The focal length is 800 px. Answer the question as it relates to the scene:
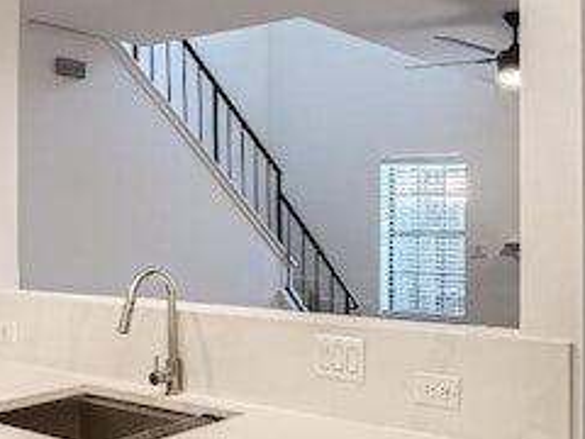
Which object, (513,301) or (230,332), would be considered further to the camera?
(513,301)

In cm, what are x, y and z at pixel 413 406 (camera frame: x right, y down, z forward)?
(30, 46, 194)

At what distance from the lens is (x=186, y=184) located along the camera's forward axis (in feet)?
18.5

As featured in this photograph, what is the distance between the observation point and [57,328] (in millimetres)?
2898

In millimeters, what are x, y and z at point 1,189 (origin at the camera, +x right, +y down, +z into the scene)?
(-1133, -117, 3265)

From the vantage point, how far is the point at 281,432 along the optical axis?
1995 millimetres

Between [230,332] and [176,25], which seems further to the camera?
[176,25]

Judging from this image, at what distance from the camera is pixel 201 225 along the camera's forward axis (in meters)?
5.76

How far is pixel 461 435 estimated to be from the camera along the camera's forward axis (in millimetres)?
1839

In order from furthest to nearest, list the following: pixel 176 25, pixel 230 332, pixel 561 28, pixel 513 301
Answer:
pixel 513 301 > pixel 176 25 > pixel 230 332 > pixel 561 28

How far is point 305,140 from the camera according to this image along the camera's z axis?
7.87 m

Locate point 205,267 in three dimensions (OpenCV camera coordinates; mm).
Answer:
(-603, 345, 5802)

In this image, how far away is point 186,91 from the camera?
22.6ft

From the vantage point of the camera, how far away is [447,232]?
706cm

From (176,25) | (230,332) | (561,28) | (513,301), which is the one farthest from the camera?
(513,301)

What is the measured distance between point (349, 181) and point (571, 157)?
588 cm

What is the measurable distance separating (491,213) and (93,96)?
11.1 feet

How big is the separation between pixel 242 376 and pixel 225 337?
0.13 m

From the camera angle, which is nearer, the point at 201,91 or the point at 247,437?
the point at 247,437

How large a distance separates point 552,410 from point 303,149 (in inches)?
248

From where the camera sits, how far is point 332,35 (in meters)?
7.84

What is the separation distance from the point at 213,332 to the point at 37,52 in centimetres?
287

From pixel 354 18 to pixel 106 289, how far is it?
2258 mm
